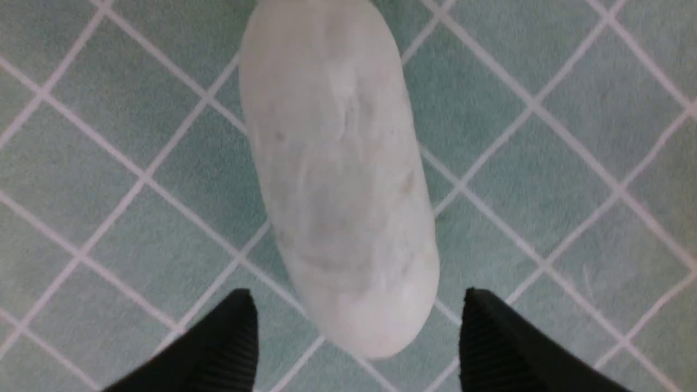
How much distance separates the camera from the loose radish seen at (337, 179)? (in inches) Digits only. 5.6
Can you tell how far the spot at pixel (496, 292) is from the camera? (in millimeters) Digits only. 205
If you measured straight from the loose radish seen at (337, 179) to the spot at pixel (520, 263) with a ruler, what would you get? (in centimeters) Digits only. 10.1
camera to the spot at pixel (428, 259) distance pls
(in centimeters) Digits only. 16.2
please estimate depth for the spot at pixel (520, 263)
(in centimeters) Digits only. 20.3
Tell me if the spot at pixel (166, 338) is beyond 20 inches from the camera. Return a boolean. false
